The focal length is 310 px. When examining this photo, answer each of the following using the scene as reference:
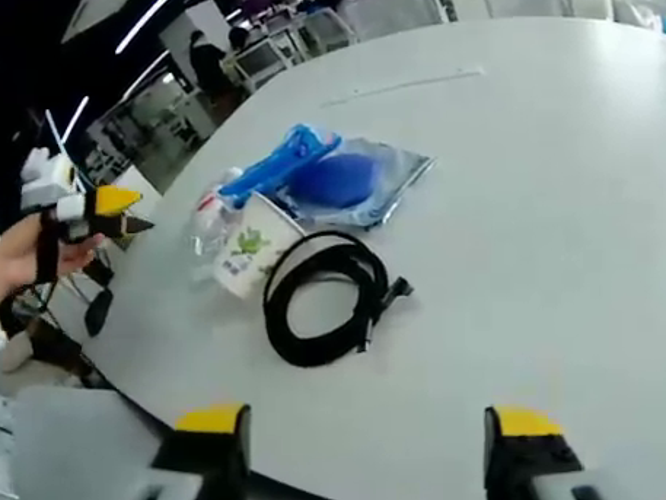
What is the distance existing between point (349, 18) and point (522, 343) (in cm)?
168.5

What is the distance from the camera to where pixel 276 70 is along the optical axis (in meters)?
2.530

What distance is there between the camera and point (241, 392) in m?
0.226

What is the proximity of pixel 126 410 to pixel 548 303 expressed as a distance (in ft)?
1.502

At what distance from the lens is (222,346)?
0.886 feet

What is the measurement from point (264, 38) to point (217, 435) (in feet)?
9.881

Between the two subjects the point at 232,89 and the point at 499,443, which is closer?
the point at 499,443

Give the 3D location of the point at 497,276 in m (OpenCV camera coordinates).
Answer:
(0.116, 0.017, 0.193)

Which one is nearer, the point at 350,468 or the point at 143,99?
the point at 350,468

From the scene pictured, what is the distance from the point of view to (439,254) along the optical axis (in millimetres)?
228

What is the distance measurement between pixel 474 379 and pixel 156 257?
51.7 cm

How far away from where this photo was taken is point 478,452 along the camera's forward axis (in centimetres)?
12.8

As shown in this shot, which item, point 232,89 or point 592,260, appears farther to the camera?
point 232,89

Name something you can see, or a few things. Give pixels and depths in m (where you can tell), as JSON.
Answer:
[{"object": "coiled cable", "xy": [321, 299]}, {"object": "table", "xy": [643, 200]}, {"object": "blue bag", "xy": [349, 187], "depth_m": 0.316}]

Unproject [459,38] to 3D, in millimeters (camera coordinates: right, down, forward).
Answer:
(304, -556, 598)

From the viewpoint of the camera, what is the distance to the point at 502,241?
0.209m

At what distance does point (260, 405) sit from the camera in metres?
0.211

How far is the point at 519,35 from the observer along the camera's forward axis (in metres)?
0.503
